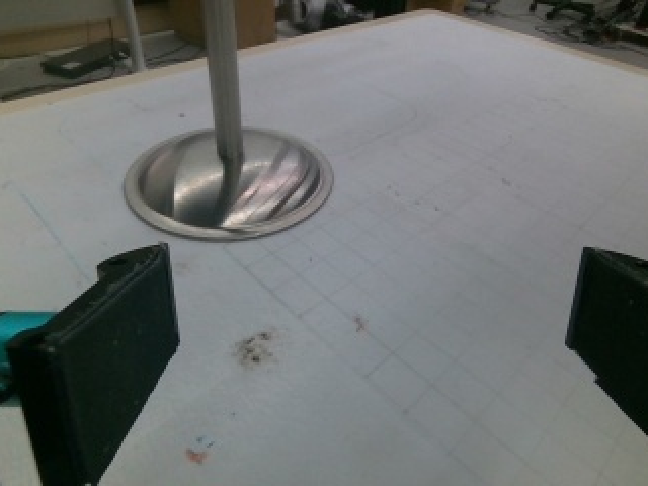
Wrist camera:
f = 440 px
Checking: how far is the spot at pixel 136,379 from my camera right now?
about 7.3 cm
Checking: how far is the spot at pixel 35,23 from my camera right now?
about 164.9 cm
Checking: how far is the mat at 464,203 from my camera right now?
about 31.8 cm
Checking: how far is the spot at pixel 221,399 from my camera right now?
about 19.5 cm
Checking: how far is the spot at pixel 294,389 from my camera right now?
about 20.0 cm
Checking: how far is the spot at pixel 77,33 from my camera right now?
about 208.7 cm
